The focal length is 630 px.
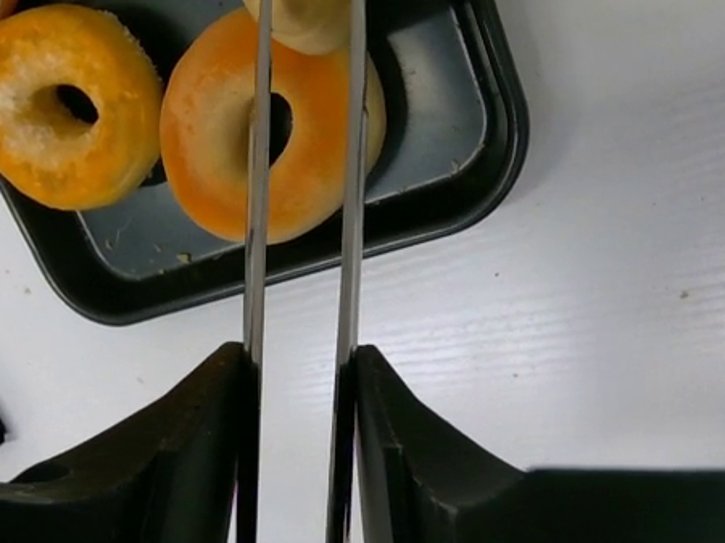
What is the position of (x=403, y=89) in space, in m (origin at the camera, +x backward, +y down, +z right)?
(-0.244, -0.070, 0.015)

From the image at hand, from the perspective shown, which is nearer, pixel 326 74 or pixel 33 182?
pixel 326 74

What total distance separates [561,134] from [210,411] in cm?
18.0

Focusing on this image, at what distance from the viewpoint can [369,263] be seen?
0.276 metres

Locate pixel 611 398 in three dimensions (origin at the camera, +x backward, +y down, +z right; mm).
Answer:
(-264, 52, 102)

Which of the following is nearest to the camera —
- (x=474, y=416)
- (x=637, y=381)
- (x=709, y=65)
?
(x=709, y=65)

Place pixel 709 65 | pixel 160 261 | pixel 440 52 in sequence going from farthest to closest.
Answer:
pixel 160 261
pixel 440 52
pixel 709 65

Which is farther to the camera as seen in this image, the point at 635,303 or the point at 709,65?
the point at 635,303

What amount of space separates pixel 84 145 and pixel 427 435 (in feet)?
0.727

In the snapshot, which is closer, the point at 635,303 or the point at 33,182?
the point at 635,303

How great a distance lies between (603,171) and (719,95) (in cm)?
4.2

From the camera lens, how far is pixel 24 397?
0.384 m

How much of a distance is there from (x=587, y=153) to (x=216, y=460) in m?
0.184

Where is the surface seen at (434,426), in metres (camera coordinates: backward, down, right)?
(-0.094, 0.023, 0.010)

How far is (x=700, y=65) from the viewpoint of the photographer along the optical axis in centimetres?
21.2

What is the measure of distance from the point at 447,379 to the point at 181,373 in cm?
14.4

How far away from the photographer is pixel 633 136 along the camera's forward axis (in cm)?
22.6

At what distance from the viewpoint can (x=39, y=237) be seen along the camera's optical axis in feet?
0.995

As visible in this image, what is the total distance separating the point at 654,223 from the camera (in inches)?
9.23

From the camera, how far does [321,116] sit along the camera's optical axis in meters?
0.221

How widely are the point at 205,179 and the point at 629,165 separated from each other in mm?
156

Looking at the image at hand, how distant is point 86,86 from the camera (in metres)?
0.246

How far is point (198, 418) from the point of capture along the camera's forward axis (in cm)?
9.5
